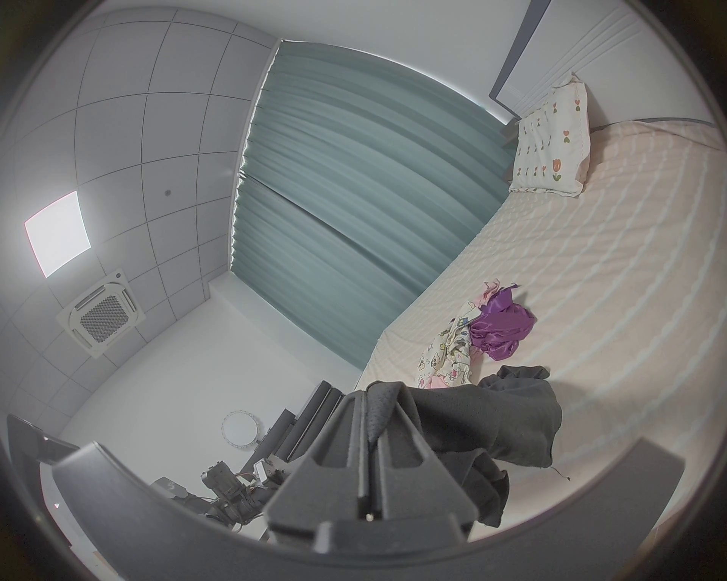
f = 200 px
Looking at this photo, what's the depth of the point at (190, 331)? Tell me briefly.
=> I'd estimate 2.41 meters.
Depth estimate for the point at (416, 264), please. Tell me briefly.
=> Somewhere near 1.78 meters.
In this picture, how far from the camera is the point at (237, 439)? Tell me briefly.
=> Around 1.89 meters.
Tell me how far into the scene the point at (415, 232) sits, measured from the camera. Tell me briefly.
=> About 1.63 meters.
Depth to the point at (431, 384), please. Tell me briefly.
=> Roughly 0.53 meters.
